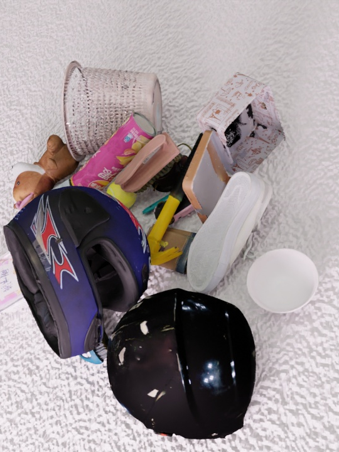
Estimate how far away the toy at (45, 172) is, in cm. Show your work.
Edge pixels: (14, 206), (75, 159)
Actual size across the view ~ 18.2 cm
Size in the image = sqrt((75 - 14)**2 + (206 - 159)**2) = 77 px
Focal length ~ 580 px
Distance = focal length * actual size / size in the image = 580 * 18.2 / 77 = 137.1 cm
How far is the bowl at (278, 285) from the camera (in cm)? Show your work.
Edge pixels: (246, 281), (318, 281)
Actual size across the view ~ 12.5 cm
Size in the image = 318 - 246 = 72 px
Distance = focal length * actual size / size in the image = 580 * 12.5 / 72 = 100.7 cm
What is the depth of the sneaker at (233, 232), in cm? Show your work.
Edge pixels: (259, 177), (191, 288)
Actual size across the view ~ 24.4 cm
Size in the image = sqrt((259 - 191)**2 + (288 - 177)**2) = 130 px
Distance = focal length * actual size / size in the image = 580 * 24.4 / 130 = 108.9 cm
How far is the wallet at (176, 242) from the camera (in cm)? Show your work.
Edge pixels: (180, 229), (170, 270)
Actual size across the view ~ 8.4 cm
Size in the image = sqrt((180 - 170)**2 + (270 - 229)**2) = 42 px
Distance = focal length * actual size / size in the image = 580 * 8.4 / 42 = 116.0 cm
